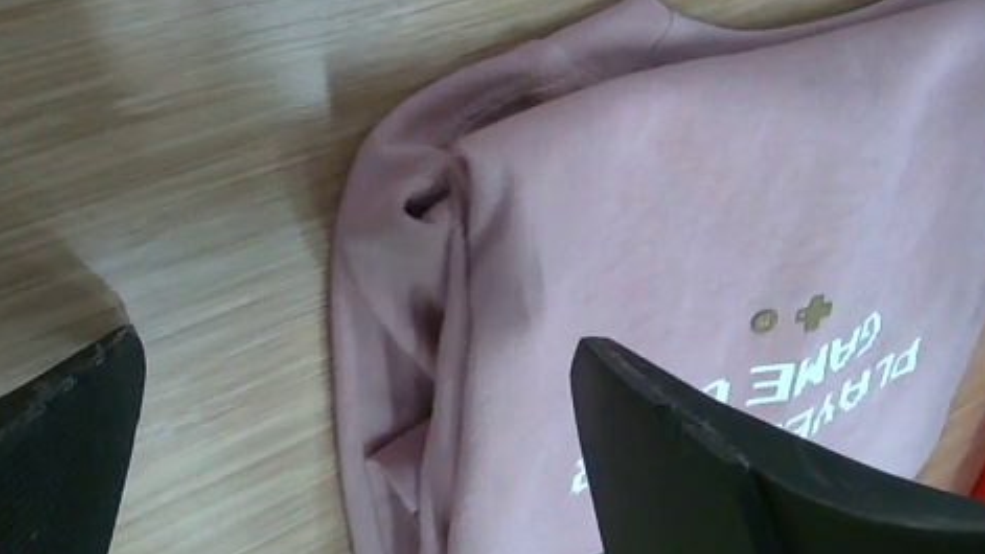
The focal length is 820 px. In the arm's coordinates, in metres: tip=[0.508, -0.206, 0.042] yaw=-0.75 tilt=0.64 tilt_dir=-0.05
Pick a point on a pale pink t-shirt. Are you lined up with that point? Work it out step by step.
Pale pink t-shirt: at (783, 210)
Where the gripper would land if it went straight down: (307, 287)
Offset right in the image ≈ 0.114 m
Offset up in the image ≈ 0.001 m
Image right, in the arm's axes = (cos(yaw), sin(yaw)) = (cos(-0.75), sin(-0.75)) = (0.732, -0.682)
Image up, in the arm's axes = (-sin(yaw), cos(yaw)) = (0.682, 0.732)
Move = offset right × image right + offset up × image up = 0.114 × (0.732, -0.682) + 0.001 × (0.682, 0.732) = (0.084, -0.077) m
Target = tip + move = (0.508, -0.206) + (0.084, -0.077) = (0.592, -0.283) m
Length of the move = √(0.084² + (-0.077)²) = 0.114 m
Lined up (within 0.02 m)? 0.114 ≥ 0.02, so no
